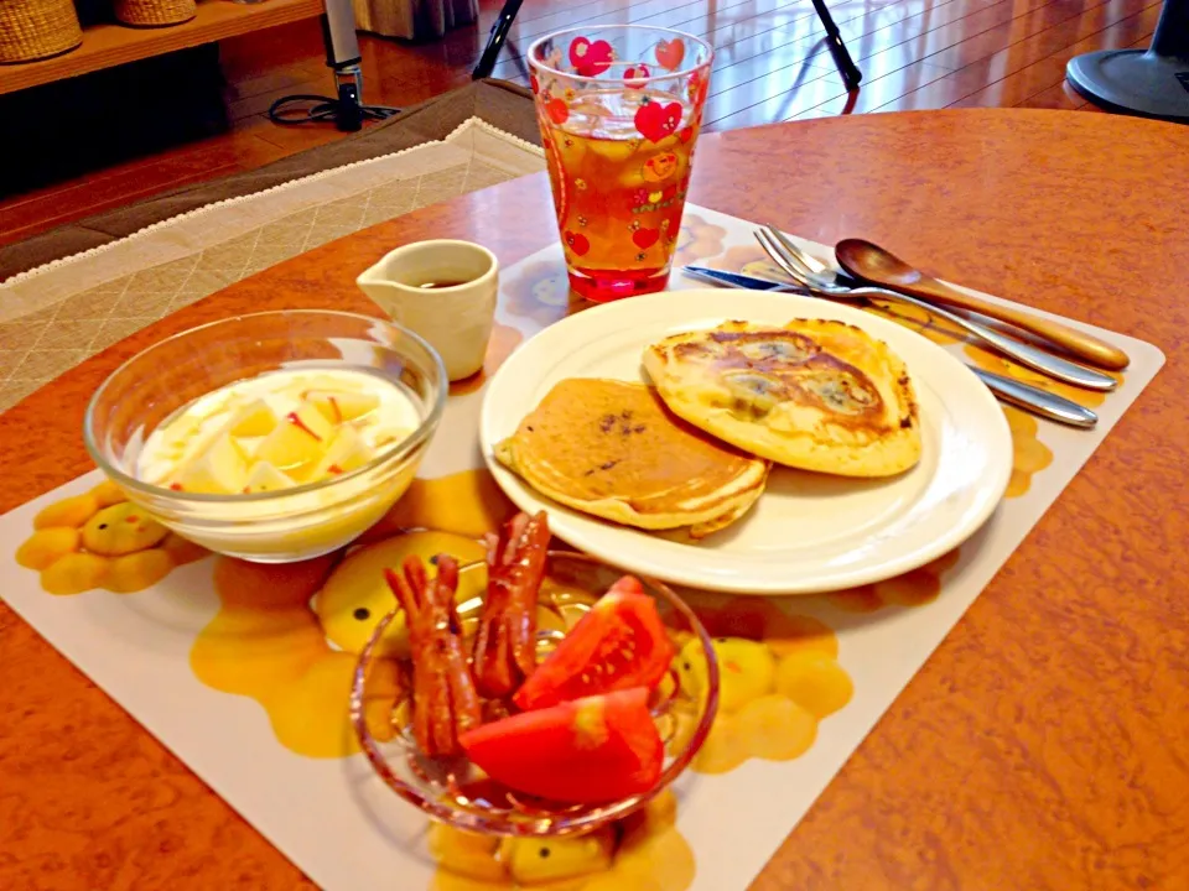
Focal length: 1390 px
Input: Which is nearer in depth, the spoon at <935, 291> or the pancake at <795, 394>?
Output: The pancake
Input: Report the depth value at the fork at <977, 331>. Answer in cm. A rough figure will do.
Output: 69 centimeters
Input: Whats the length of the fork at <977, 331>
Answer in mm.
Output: 204 millimeters
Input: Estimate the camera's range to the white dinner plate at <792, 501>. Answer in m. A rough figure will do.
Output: 0.58 meters
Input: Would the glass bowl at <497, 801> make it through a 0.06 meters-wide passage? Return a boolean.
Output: False
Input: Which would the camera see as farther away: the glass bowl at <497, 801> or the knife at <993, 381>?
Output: The knife
